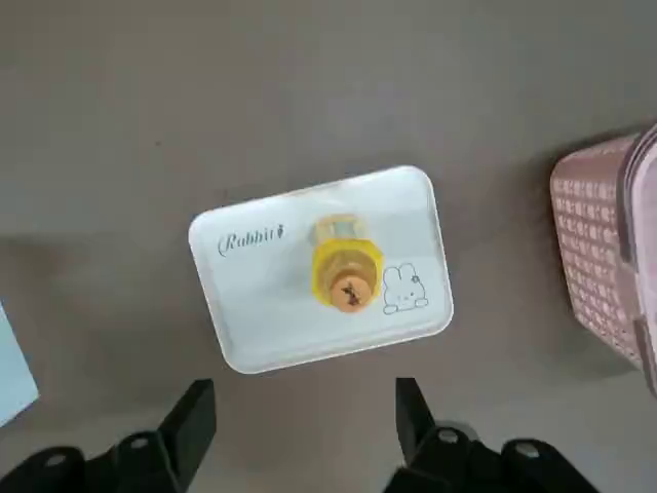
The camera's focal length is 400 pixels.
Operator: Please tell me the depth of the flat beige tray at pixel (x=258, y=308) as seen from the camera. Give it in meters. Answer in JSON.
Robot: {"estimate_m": 0.515}
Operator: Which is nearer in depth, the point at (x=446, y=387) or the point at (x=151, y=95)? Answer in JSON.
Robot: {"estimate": "point at (x=151, y=95)"}
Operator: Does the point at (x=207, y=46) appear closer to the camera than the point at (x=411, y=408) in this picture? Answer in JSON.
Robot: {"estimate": false}
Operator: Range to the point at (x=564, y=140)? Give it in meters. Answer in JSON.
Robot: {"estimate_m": 0.481}
